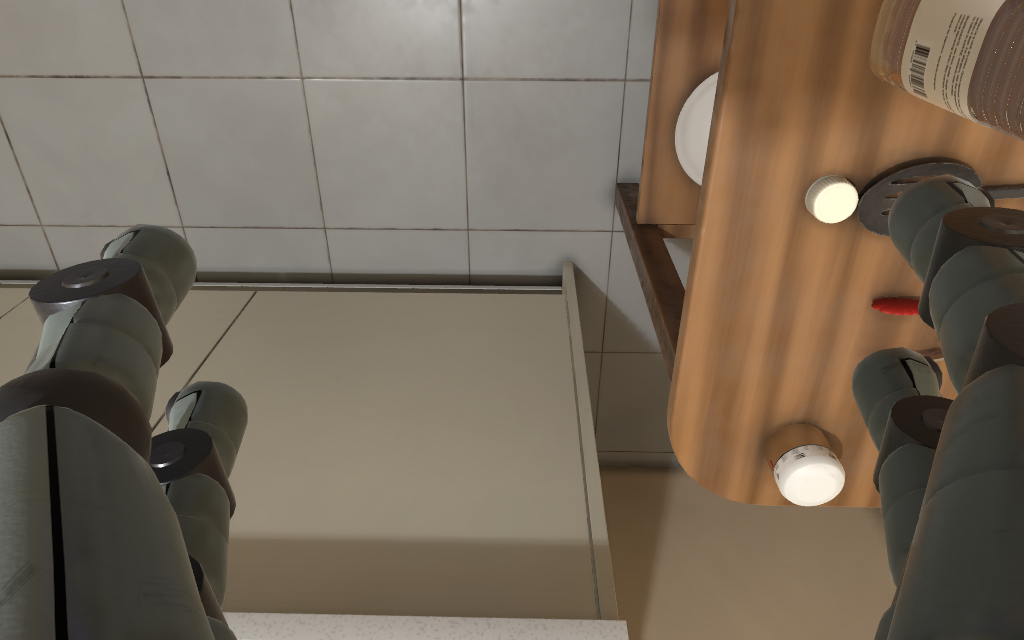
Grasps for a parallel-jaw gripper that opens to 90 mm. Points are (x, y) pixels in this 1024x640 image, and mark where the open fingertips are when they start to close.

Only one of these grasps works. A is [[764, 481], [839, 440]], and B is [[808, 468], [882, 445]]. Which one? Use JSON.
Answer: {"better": "A", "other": "finger_hits_object"}

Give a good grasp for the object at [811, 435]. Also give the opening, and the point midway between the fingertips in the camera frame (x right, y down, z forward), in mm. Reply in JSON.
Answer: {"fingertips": [[763, 478], [844, 447]], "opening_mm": 82, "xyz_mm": [289, 142, 658]}

